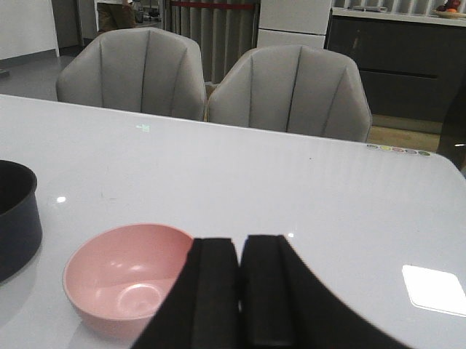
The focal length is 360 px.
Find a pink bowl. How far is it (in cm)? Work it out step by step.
Location: (120, 275)
Opposite edges: (89, 326), (149, 223)
Apparent span = √((149 − 89)² + (326 − 223)²) = 119 px
Real span ≈ 12.8 cm
Distance from the camera = focal length × real span ÷ apparent span = 360 × 12.8 ÷ 119 = 38.7 cm
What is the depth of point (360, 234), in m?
0.527
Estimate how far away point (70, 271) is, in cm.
35.1
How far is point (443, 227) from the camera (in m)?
0.557
